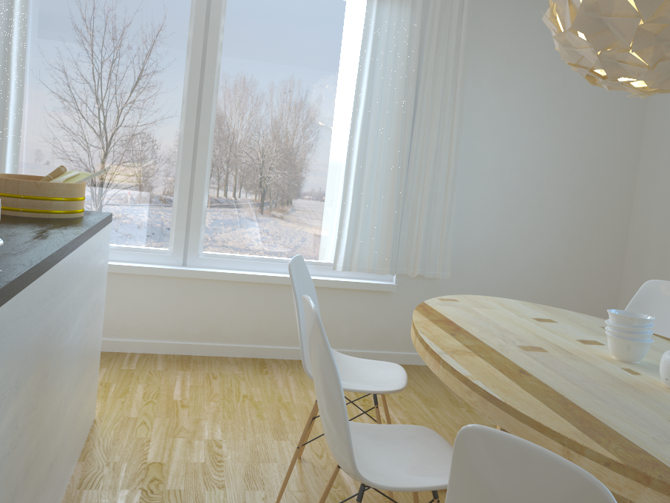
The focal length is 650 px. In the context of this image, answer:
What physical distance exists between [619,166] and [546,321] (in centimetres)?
234

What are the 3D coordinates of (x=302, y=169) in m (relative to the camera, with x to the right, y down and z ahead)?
(-0.21, -0.53, 4.22)

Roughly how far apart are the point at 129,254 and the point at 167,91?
102 cm

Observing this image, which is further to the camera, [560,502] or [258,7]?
[258,7]

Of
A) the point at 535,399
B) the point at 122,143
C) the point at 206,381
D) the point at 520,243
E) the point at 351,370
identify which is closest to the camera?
the point at 535,399

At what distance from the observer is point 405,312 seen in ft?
14.4

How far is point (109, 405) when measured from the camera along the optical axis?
10.6ft

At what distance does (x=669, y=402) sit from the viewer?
5.90ft

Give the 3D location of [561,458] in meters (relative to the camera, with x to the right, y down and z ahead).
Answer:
(0.31, 0.29, 0.91)

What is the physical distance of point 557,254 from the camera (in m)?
4.56

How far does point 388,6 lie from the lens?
4002 millimetres

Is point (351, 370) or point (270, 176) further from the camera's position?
point (270, 176)

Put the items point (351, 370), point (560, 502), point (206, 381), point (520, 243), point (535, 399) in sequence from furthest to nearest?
point (520, 243) → point (206, 381) → point (351, 370) → point (535, 399) → point (560, 502)

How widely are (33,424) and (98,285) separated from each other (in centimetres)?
104

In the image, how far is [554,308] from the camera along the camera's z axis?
3.02 meters

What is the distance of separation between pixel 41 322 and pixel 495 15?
3540 mm

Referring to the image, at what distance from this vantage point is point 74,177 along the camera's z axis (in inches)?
109

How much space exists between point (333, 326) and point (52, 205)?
220 centimetres

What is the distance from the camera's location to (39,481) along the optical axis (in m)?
1.92

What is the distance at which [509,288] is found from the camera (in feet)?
14.9

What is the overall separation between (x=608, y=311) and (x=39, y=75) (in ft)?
11.0

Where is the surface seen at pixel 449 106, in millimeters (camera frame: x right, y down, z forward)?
(746, -943, 4190)

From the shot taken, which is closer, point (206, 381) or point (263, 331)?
point (206, 381)
